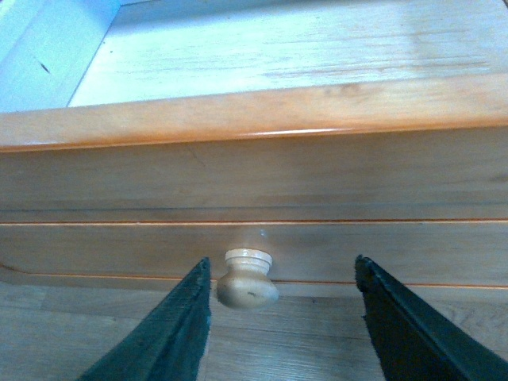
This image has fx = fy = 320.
Measured at the fingertips, my distance to the knob is 0.6 inches.
